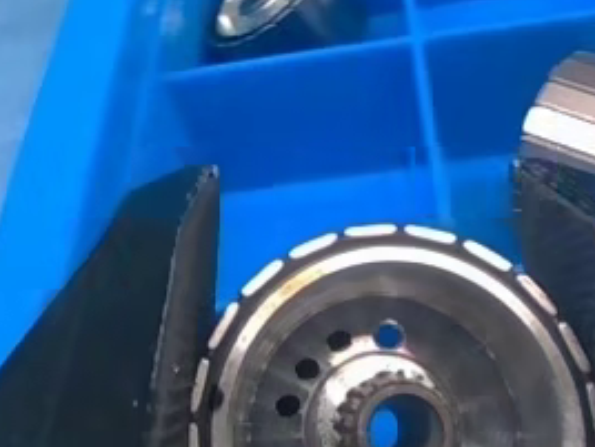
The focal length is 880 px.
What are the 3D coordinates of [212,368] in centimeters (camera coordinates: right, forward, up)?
(-0.8, 8.6, -1.4)

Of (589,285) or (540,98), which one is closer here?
(589,285)

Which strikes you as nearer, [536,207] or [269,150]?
[536,207]

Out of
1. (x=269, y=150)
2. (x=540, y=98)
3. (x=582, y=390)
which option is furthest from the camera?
(x=269, y=150)

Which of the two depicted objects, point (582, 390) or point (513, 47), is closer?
point (582, 390)

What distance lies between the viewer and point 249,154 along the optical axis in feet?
0.616

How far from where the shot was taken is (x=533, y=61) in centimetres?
17.4

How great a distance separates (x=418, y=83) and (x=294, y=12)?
44 mm

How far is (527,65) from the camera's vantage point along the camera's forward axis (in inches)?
6.86

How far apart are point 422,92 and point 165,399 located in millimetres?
107

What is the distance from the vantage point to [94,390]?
0.219 feet

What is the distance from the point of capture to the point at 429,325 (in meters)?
0.090

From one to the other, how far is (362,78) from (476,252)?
3.83 inches

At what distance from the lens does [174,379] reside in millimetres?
75

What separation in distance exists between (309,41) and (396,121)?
0.106 feet

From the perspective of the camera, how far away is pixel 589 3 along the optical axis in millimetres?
212

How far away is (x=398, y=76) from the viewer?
0.178m

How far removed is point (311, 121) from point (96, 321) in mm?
116

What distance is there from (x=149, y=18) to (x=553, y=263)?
10.5 cm

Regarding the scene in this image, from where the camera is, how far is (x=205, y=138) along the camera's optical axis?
184 millimetres

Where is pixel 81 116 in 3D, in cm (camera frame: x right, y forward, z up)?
(-3.6, 14.6, 1.8)

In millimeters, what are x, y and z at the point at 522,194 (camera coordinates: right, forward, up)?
(27, 106, 4)

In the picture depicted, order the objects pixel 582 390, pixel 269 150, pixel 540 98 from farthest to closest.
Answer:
pixel 269 150 → pixel 540 98 → pixel 582 390
